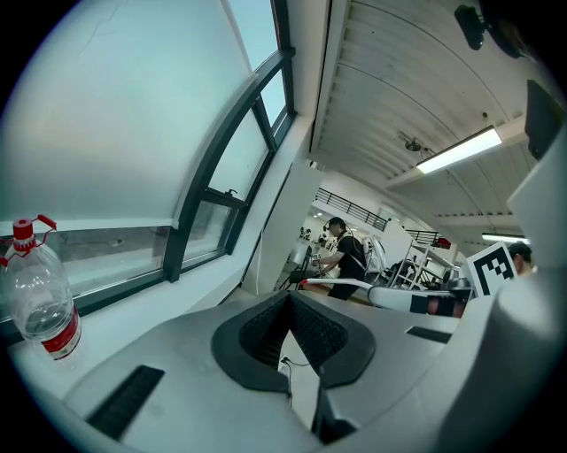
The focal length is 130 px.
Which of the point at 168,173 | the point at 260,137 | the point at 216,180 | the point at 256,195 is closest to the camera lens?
the point at 168,173

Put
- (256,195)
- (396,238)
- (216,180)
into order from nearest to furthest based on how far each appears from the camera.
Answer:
1. (216,180)
2. (256,195)
3. (396,238)

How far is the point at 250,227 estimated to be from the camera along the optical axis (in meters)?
1.71

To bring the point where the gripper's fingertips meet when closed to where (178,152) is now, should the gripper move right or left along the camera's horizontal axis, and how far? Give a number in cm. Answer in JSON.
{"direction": "left", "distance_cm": 60.5}

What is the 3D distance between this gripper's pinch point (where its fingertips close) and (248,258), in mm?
1732

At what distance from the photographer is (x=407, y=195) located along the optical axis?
2.57 m

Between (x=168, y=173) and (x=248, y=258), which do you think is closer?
(x=168, y=173)

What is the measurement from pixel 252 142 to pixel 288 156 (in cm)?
57.4

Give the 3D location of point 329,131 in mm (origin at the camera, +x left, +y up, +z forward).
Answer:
(-783, 1756, 2108)

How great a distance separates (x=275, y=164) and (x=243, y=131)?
70.9 cm

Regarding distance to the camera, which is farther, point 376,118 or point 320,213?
point 320,213

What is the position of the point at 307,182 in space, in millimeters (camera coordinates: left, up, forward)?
(-271, 557, 1645)

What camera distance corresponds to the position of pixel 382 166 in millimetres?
2348

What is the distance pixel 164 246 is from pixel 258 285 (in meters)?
1.26

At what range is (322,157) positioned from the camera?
288.5 cm

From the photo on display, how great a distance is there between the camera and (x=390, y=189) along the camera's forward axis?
2761 millimetres

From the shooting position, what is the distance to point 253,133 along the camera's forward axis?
3.834 ft

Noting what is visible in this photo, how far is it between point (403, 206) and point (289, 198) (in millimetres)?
3212

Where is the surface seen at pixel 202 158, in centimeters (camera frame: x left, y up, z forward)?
(54.0, 43.6, 72.7)

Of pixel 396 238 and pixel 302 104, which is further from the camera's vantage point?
pixel 396 238

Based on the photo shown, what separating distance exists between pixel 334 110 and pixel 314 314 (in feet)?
8.08

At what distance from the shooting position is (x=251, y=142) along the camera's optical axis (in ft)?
3.96

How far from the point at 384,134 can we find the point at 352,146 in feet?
2.44

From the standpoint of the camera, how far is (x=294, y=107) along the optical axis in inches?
59.35

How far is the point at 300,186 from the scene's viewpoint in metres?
1.65

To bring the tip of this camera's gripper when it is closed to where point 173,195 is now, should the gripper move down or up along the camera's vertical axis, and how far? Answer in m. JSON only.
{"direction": "up", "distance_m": 0.241}

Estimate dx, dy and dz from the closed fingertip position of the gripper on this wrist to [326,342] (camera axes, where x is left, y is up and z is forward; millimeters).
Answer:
(-14, -12, -50)
